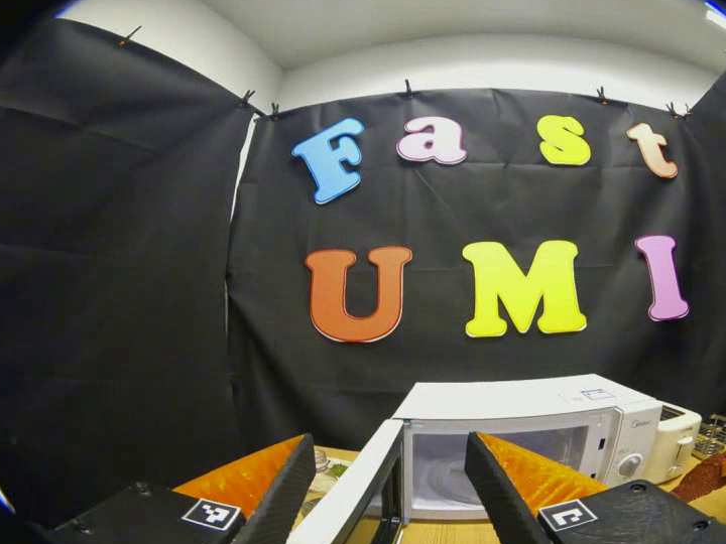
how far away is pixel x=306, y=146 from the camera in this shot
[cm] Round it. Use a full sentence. The depth of pixel x=306, y=146 is 106 centimeters.
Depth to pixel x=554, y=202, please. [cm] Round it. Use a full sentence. The distance from the camera to pixel x=554, y=202 is 82 centimeters.
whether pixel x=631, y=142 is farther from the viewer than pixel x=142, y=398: yep
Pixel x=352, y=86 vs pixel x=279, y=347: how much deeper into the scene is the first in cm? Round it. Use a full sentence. From the viewpoint, pixel x=352, y=86 is farther than pixel x=279, y=347 by approximately 49 centimeters.
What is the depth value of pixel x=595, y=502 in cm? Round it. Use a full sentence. Along the camera's viewing axis, pixel x=595, y=502 is 5 centimeters out.
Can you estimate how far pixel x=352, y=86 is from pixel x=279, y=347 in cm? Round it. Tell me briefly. Straight-line distance, pixel x=279, y=347 to pixel x=352, y=86: 139 centimeters.
